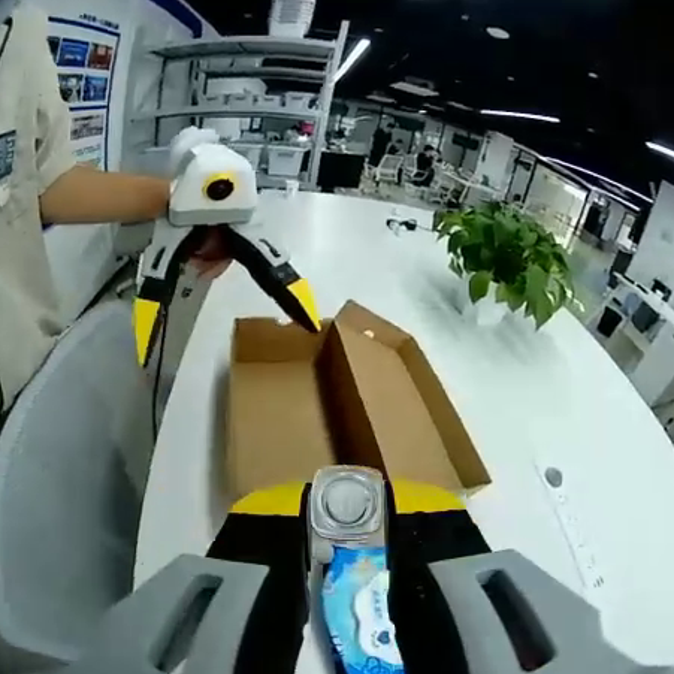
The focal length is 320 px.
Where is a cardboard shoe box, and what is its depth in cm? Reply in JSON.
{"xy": [351, 393], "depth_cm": 39.3}
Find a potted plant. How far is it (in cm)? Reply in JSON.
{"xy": [504, 253], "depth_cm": 58.4}
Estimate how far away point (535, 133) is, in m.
4.433
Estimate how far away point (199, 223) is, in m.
0.240
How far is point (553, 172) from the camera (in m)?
4.799
